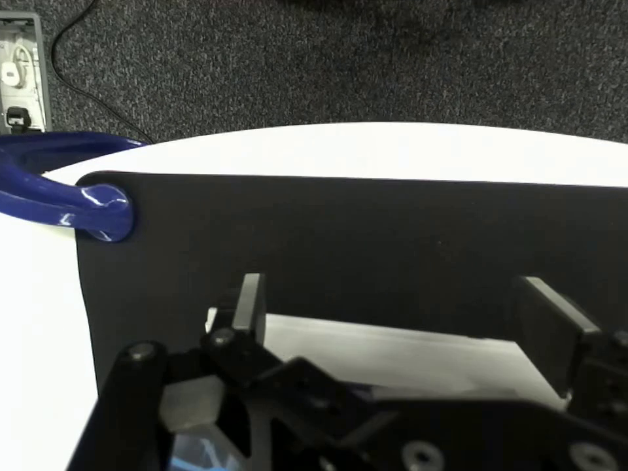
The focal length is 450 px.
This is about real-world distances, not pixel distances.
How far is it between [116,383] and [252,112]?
0.886 meters

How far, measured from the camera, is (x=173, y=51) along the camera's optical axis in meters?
0.913

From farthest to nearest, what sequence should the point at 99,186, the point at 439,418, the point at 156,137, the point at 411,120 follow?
1. the point at 156,137
2. the point at 411,120
3. the point at 99,186
4. the point at 439,418

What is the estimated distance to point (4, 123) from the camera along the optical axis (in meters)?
1.041

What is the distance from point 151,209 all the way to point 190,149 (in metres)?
0.037

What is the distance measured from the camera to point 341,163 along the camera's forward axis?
0.211m

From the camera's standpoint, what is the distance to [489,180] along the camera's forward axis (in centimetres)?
20.4

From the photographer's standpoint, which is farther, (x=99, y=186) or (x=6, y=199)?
(x=99, y=186)

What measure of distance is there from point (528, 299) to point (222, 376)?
0.104m

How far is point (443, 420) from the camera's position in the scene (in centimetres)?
8.3

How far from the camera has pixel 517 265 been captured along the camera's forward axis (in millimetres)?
211

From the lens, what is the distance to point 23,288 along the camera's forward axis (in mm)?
250

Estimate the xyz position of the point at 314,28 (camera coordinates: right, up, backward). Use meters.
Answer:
(0.001, 0.403, -0.871)

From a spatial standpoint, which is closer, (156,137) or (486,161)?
(486,161)

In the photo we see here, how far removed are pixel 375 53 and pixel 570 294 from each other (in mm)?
760

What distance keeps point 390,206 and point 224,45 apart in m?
0.810

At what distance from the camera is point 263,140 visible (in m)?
0.213

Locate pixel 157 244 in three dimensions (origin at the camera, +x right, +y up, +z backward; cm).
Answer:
(-8.2, -0.5, -23.0)

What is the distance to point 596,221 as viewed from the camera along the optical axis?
202 mm

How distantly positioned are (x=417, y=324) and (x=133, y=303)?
0.151 metres

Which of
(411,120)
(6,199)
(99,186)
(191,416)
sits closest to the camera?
(191,416)

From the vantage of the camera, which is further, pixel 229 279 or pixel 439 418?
pixel 229 279

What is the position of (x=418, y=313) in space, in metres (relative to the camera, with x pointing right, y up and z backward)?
(0.051, -0.038, -0.223)
